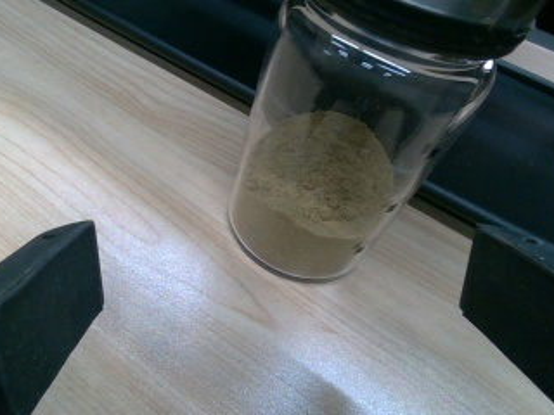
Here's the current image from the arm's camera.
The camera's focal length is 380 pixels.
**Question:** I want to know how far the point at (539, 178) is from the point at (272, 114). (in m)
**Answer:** 0.207 m

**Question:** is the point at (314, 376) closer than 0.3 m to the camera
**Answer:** yes

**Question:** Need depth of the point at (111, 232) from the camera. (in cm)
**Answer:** 16.1 cm

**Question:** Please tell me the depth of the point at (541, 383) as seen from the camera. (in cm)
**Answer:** 7.9 cm

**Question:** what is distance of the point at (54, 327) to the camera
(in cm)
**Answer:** 7.0 cm

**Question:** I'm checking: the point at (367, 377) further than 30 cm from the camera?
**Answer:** no

